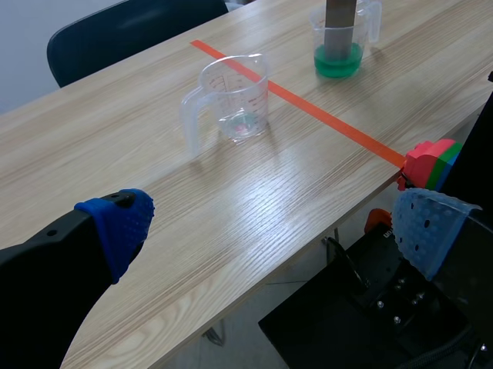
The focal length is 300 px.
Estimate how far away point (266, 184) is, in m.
0.373
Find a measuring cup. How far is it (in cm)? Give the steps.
Position in the image: (235, 98)
Endpoints: (180, 117), (266, 87)
Size in pixels = √((266 - 180)² + (117 - 87)²) = 91 px
Physical size ≈ 11.5 cm
Depth = focal length · physical size / size in pixels = 300 · 11.5 / 91 = 37.9 cm
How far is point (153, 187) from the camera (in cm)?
39.7
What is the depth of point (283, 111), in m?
0.459
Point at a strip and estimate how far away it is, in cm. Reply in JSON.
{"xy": [370, 144], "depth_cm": 39.0}
